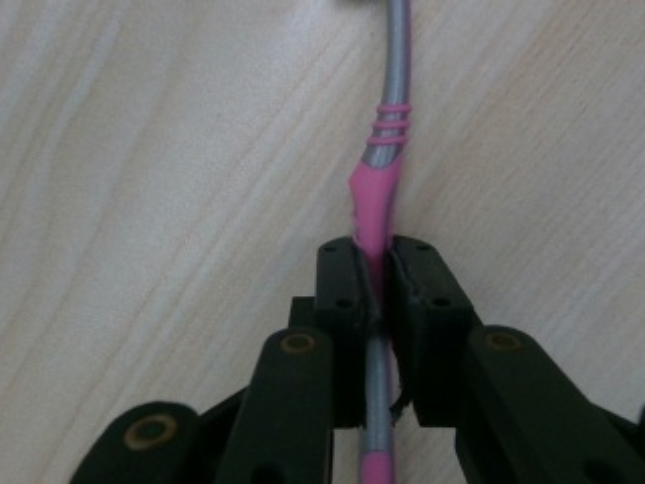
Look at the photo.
Point to a toothbrush.
=> (x=371, y=196)
Along the viewing direction, how far away is the surface at (x=1, y=138)? No need to be exact.
=> It's 111 millimeters away.
What distance separates the surface at (x=79, y=124) from the camera? No need to be exact.
=> It's roughly 109 millimeters from the lens.
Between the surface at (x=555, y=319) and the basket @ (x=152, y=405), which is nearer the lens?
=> I can't spot any basket.
